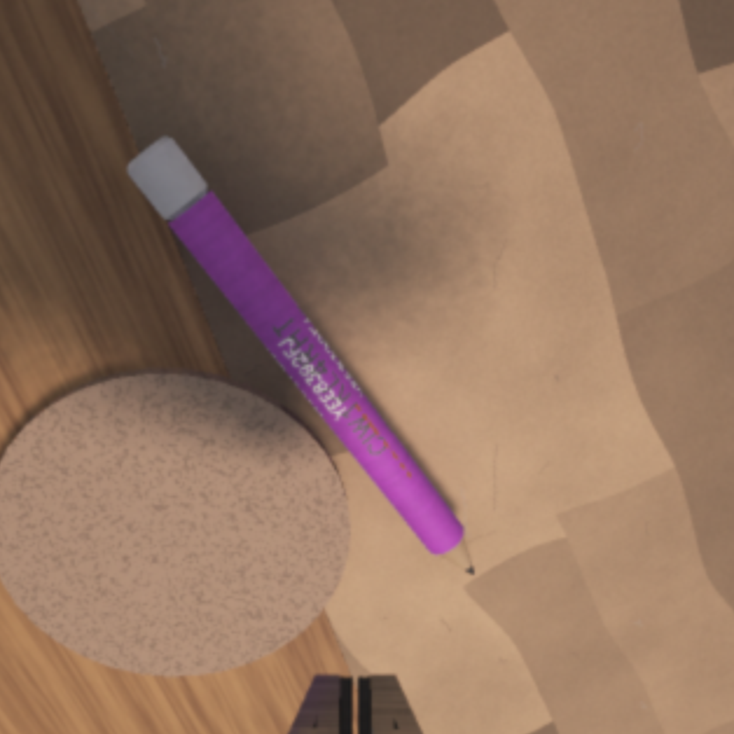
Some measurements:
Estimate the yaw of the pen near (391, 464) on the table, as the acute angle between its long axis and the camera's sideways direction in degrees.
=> 56
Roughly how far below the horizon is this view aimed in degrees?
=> 69
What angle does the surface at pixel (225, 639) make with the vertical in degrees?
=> 90
